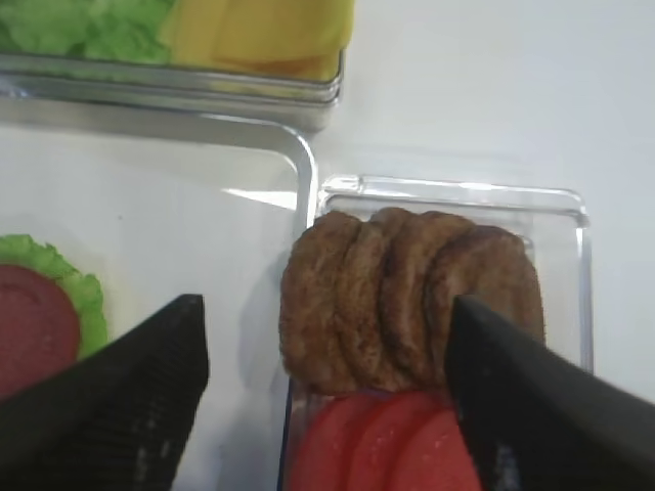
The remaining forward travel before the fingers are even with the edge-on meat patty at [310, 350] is 0.07 m.
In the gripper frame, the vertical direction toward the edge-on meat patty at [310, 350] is down.
